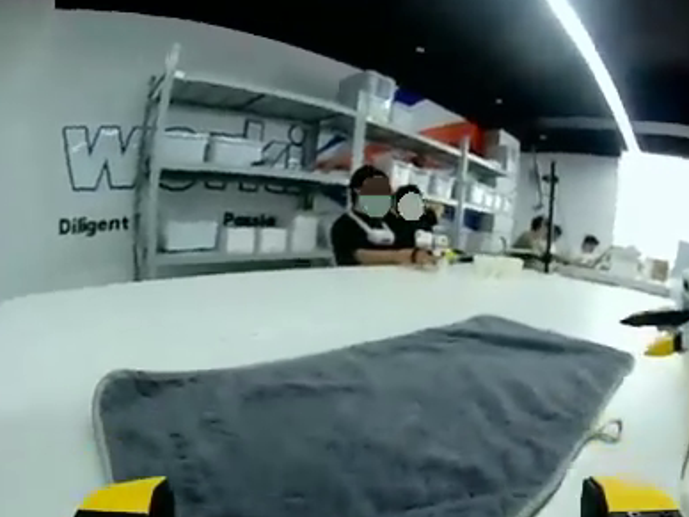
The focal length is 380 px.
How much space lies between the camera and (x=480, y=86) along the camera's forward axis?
12.841 ft

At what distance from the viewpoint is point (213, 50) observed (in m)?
2.610

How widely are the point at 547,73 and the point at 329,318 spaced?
13.361ft

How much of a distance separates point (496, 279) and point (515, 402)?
3.624ft

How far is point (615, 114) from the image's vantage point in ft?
10.743

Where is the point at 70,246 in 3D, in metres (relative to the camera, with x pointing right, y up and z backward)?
(-1.865, 0.169, -2.069)

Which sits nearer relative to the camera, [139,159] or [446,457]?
[446,457]

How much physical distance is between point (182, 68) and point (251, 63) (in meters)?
0.615

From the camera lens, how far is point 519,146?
17.960 feet

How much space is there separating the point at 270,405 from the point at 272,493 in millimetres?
122

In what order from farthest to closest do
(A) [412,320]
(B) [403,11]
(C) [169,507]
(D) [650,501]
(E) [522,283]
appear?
(B) [403,11] → (E) [522,283] → (A) [412,320] → (C) [169,507] → (D) [650,501]

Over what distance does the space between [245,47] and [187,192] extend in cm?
135.5

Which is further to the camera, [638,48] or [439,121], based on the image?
[439,121]

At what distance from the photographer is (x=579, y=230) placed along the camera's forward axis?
5.277m

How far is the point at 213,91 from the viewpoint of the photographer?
228.4cm

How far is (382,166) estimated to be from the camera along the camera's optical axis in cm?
332.9

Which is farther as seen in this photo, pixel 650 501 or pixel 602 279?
pixel 602 279

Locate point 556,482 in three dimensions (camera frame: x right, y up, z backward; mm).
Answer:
(157, -161, -210)

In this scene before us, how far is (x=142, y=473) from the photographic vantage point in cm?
19.9

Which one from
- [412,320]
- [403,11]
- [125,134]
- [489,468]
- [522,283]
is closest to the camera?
[489,468]

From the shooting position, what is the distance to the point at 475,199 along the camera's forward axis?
403.9 cm

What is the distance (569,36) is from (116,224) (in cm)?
399.7

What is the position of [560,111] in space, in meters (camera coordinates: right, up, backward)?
(2.805, 2.112, -4.202)
